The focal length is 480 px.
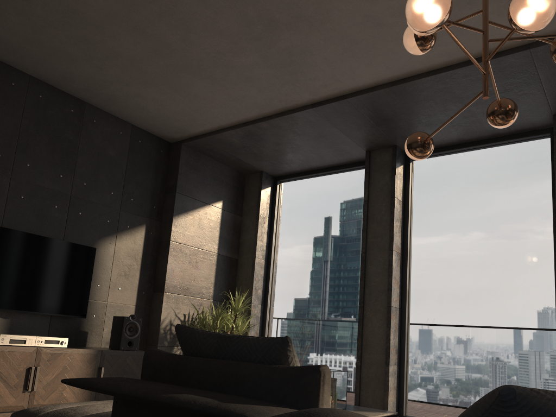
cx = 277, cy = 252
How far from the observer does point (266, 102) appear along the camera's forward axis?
474 centimetres

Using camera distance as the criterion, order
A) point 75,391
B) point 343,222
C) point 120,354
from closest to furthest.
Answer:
point 75,391 < point 120,354 < point 343,222

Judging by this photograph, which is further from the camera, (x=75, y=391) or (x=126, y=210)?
(x=126, y=210)

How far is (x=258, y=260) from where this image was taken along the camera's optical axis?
633 cm

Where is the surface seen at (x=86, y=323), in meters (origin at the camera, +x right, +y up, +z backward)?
(-1.96, -0.73, -4.89)

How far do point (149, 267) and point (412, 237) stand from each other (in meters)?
3.02

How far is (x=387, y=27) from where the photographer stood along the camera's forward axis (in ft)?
11.5

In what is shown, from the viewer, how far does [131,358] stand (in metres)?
4.68

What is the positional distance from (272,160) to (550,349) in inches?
146

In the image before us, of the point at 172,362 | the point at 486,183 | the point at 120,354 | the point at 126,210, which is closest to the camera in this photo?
the point at 172,362

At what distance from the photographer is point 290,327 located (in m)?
6.11

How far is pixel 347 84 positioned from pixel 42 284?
11.0 ft

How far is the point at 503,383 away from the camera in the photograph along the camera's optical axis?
14.9ft

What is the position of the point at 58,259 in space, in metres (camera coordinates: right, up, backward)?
(-2.10, -0.07, -4.60)

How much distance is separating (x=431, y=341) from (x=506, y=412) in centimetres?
428

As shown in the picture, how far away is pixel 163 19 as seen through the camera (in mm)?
3604

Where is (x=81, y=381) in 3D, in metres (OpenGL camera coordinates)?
(-0.64, -0.42, -1.56)

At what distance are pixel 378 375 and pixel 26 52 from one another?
451cm

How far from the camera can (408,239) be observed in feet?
17.5

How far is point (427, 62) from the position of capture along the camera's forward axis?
3875mm

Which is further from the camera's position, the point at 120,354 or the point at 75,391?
the point at 120,354

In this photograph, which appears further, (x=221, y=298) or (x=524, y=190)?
(x=221, y=298)

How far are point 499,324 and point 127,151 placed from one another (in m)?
4.32
